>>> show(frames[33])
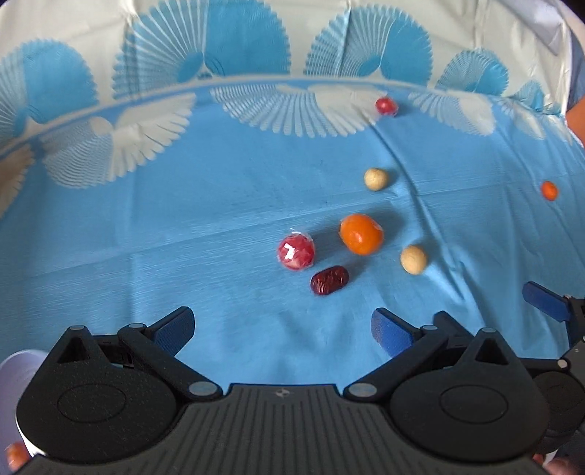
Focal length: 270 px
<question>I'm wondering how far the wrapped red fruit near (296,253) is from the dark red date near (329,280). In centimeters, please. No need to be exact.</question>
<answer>3 cm.</answer>
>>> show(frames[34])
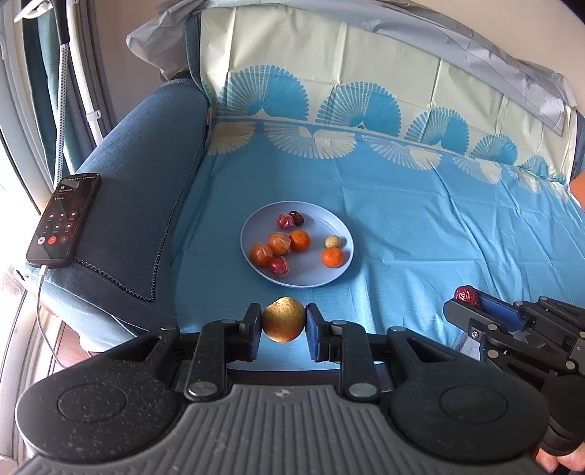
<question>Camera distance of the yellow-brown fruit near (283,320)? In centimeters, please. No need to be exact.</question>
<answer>13 cm.</answer>
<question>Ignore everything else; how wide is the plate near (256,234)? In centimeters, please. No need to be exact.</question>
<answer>19 cm.</answer>
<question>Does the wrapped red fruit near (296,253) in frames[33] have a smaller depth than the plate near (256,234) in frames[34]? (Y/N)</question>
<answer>Y.</answer>
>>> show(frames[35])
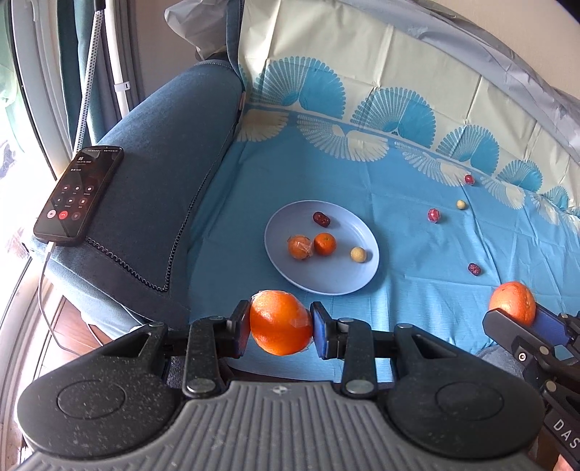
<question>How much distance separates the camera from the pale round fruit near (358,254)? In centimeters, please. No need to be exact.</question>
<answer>43 cm.</answer>
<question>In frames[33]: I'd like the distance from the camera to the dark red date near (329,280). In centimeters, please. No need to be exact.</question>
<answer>21 cm.</answer>
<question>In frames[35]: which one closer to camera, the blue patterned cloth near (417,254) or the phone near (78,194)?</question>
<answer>The phone.</answer>
